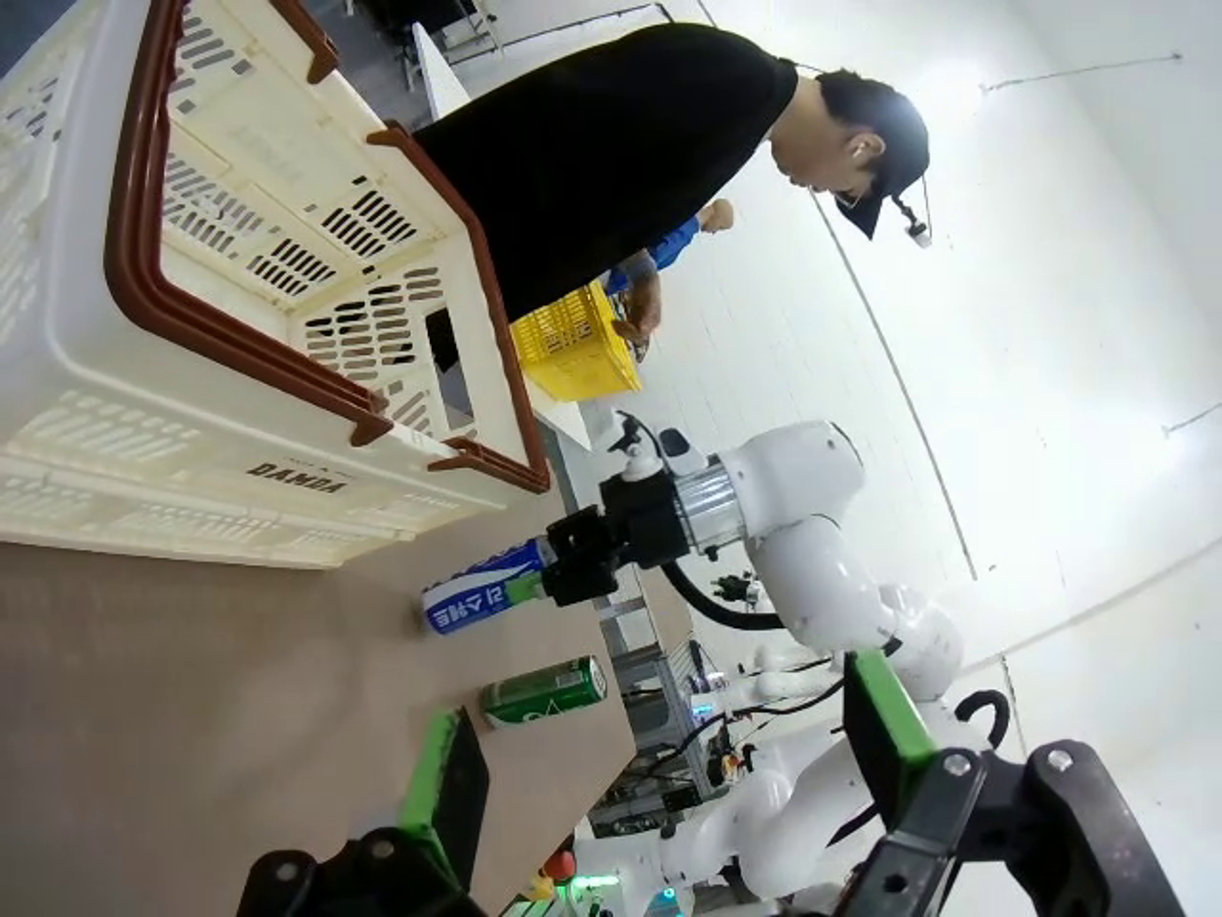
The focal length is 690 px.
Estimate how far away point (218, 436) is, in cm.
23.7
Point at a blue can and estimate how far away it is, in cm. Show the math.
Location: (506, 581)
Edge pixels: (480, 565), (501, 610)
Size in the image = sqrt((501 - 480)**2 + (610 - 565)**2) = 50 px
Real size ~ 4.5 cm
Depth = focal length * real size / size in the image = 690 * 4.5 / 50 = 62.1 cm
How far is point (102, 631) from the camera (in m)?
0.29
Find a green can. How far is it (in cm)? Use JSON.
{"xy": [558, 688], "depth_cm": 68.9}
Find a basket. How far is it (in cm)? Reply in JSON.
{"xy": [569, 352], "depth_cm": 155.9}
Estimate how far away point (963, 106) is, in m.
4.35
